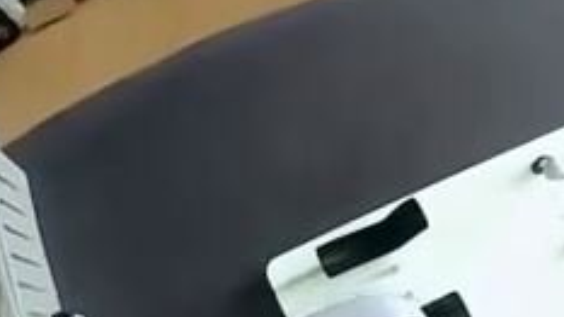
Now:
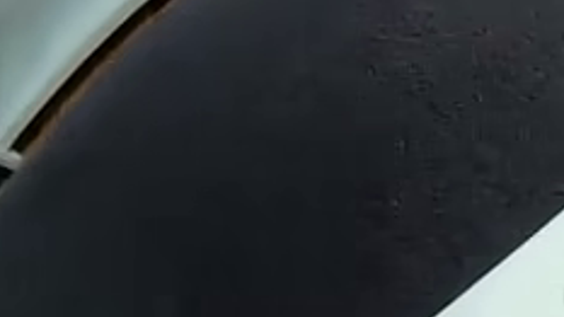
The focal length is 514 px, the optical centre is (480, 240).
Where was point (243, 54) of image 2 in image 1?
[455, 15]
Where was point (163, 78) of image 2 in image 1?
[407, 7]
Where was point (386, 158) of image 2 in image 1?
[518, 83]
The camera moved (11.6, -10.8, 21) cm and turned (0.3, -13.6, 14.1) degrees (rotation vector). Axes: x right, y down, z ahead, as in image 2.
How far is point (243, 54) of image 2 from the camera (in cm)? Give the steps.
Match in image 1: (455, 15)
Lens distortion: too large to triangulate
Depth ≈ 17.0 cm
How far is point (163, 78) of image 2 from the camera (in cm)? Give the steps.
Match in image 1: (407, 7)
Lens distortion: too large to triangulate
Depth ≈ 17.1 cm
